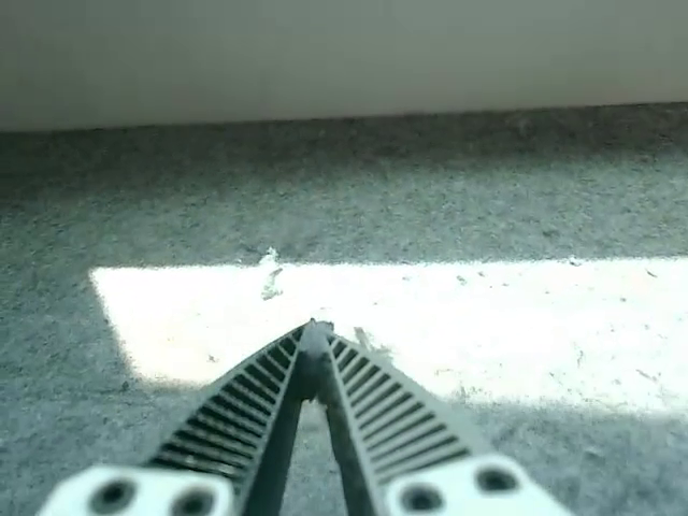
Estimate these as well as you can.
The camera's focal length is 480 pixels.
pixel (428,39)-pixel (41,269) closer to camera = pixel (41,269)
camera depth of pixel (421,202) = 361 mm
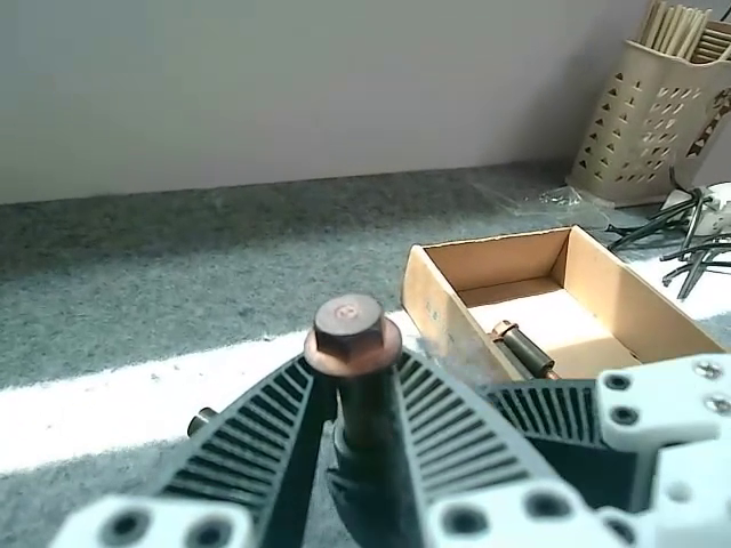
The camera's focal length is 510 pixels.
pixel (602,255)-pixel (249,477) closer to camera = pixel (249,477)
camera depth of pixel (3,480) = 229 mm
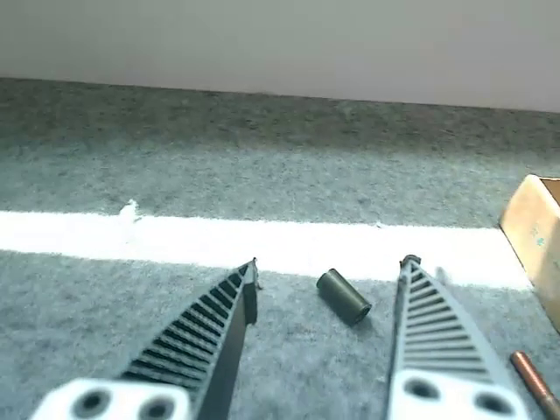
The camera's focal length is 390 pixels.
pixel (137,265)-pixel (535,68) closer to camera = pixel (137,265)
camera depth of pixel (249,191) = 331 mm
